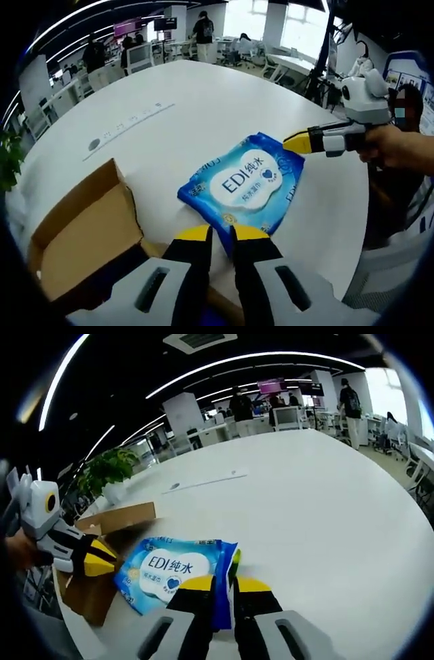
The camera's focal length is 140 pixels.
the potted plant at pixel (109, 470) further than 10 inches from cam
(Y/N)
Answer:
Y
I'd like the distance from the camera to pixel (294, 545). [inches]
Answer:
6.7
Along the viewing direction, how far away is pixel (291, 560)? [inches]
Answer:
6.1
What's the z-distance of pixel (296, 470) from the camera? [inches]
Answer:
12.8
